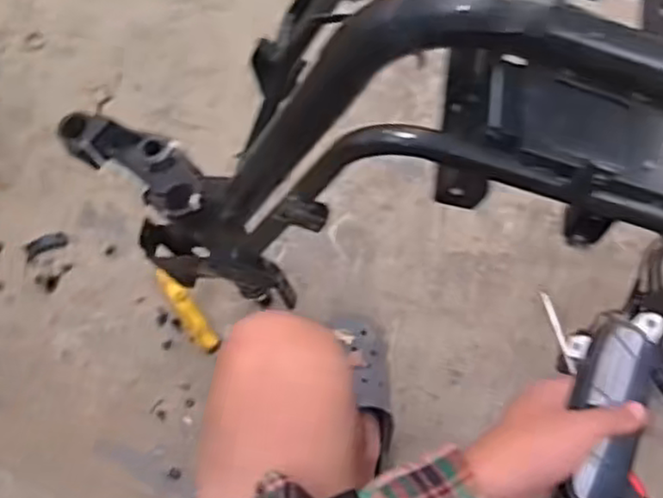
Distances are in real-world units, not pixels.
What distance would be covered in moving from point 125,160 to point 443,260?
1.540 ft

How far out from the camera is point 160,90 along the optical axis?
1165 mm

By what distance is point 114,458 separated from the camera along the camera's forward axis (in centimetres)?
87.4

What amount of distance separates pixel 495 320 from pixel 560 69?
537mm

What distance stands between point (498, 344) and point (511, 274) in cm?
10.8

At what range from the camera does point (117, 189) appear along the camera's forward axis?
1031 mm

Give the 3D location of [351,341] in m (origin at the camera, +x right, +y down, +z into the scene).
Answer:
(0.028, 0.119, 0.861)

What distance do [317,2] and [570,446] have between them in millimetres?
422

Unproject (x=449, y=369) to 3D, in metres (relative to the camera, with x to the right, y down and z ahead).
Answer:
(0.160, 0.163, 0.903)

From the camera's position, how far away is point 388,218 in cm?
100.8

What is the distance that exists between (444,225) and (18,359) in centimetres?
60.6

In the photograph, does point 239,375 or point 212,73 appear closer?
point 239,375

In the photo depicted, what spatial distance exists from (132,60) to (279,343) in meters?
0.813

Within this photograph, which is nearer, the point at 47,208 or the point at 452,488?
the point at 452,488

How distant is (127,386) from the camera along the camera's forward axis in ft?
2.999

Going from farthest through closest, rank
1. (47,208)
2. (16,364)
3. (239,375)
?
(47,208), (16,364), (239,375)

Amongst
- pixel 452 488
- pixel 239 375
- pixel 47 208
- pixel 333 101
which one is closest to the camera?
pixel 452 488

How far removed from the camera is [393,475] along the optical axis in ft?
1.282

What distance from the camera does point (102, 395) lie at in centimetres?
90.9

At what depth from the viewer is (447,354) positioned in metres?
0.914

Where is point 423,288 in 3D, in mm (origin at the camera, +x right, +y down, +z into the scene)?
(131, 58, 955)

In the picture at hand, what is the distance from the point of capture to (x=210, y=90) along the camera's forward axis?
1.113 meters
